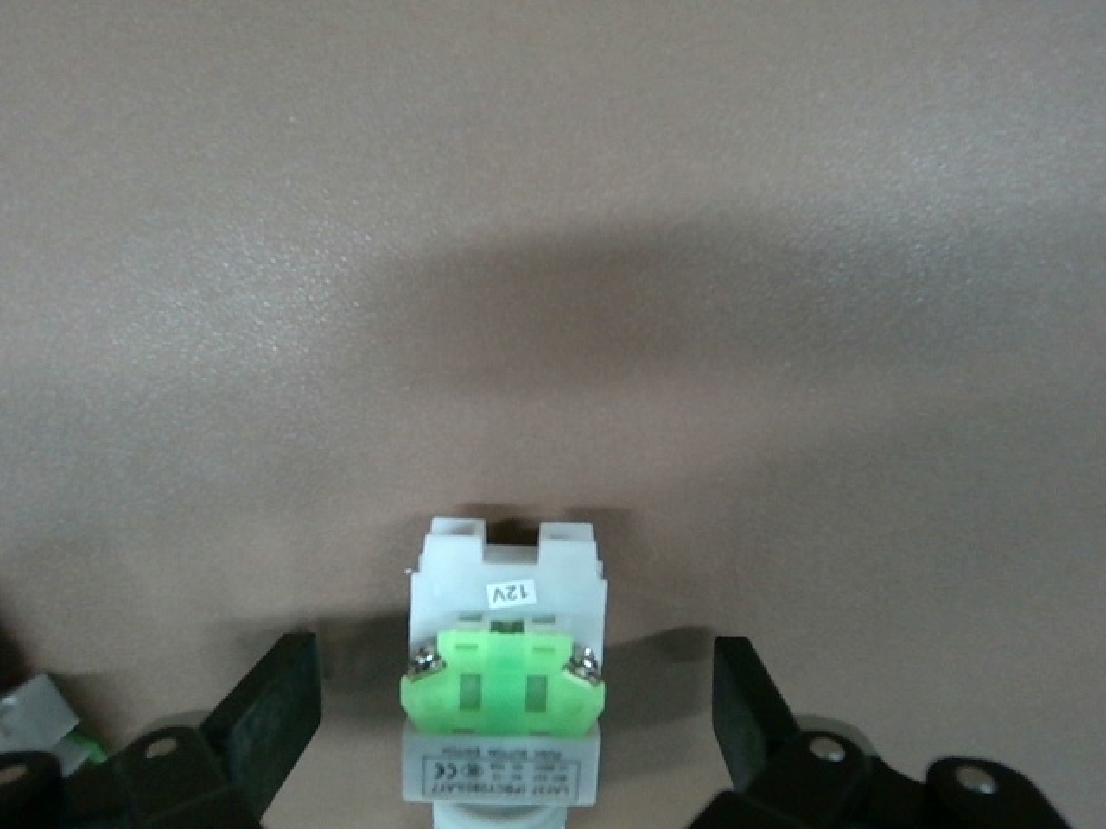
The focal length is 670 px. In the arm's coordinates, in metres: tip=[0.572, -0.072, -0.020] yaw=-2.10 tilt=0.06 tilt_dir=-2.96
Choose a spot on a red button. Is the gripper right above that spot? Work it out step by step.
Red button: pixel (507, 698)
Going straight down, the gripper lands at: (516, 674)
Gap right in the image ≈ 0.000 m
Gap up in the image ≈ 0.016 m (measured parallel to the ground, though from here the point appears below the landing spot)
Image right, in the arm's axes = (cos(yaw), sin(yaw)) = (cos(-2.10), sin(-2.10)) = (-0.505, -0.863)
Image up, in the arm's axes = (-sin(yaw), cos(yaw)) = (0.863, -0.505)
Move = gap right · image right + gap up · image up = 0.000 · (-0.505, -0.863) + 0.016 · (0.863, -0.505) = (0.014, -0.008) m
Target = tip + move = (0.572, -0.072) + (0.014, -0.008) = (0.586, -0.080) m
Length of the move = √(0.014² + (-0.008)²) = 0.016 m
Lined up (within 0.02 m)? 0.016 < 0.02, so yes
